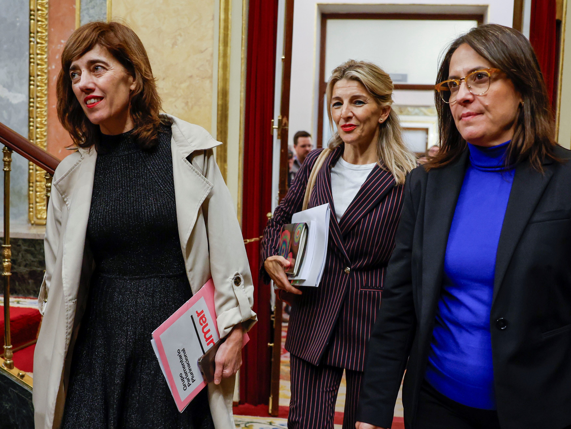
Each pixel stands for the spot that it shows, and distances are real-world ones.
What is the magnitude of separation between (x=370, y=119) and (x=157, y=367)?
1172 millimetres

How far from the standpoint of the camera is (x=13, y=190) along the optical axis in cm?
452

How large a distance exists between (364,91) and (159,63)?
6.57 feet

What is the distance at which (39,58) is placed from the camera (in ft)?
14.4

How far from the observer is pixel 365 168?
6.59 feet

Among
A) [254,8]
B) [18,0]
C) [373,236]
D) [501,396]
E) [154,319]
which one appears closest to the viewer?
[501,396]

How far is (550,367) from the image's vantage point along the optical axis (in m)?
1.09

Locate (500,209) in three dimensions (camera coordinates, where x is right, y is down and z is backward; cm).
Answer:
(49, -1, -118)

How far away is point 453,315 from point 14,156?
4.21 metres

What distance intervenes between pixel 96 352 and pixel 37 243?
2595 mm

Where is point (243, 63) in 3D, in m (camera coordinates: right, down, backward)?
(-0.28, -1.00, -3.47)

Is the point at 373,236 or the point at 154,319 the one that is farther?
the point at 373,236

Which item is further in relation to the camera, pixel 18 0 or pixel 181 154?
pixel 18 0

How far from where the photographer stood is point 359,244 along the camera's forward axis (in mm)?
1885

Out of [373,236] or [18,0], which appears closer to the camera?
[373,236]

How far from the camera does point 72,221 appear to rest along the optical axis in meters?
1.52

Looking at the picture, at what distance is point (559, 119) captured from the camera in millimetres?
3434

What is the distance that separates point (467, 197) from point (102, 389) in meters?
1.13

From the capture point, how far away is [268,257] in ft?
6.80

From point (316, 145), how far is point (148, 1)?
441 centimetres

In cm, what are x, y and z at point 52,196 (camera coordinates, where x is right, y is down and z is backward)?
(-72, -6, -162)

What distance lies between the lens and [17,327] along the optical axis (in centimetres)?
306

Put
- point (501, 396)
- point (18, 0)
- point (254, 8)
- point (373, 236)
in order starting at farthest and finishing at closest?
point (18, 0) → point (254, 8) → point (373, 236) → point (501, 396)
